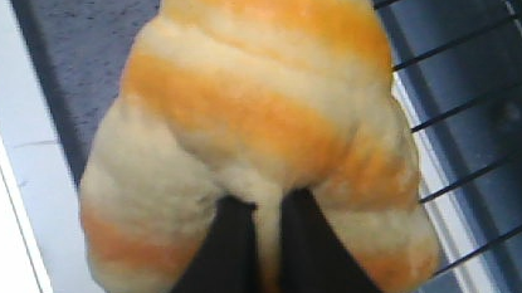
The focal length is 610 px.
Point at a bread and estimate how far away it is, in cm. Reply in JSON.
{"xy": [255, 97], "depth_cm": 11.1}
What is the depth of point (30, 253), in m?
0.220
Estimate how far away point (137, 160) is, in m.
0.113
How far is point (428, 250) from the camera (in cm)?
12.8
